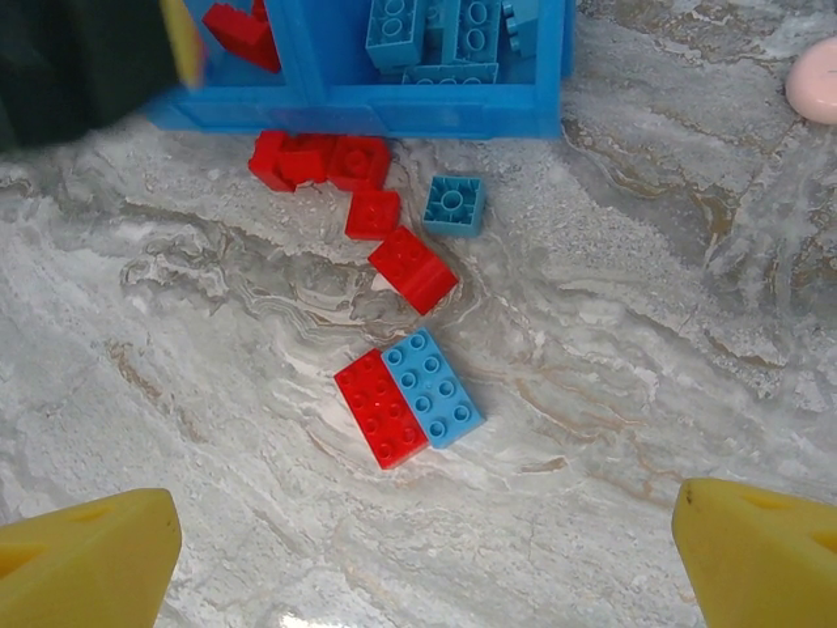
What distance lies between the small light blue brick @ (446, 412) and the tips of the gripper in centimetres? Reply in plain English.
Answer: Close to 19 centimeters.
